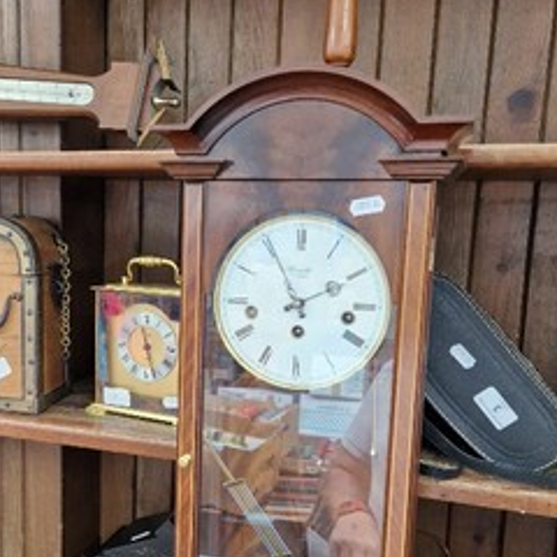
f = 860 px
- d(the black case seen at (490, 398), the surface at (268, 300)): 23.8 centimeters
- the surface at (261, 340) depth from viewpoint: 84.4 centimeters
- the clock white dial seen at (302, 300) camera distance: 82.9 centimeters
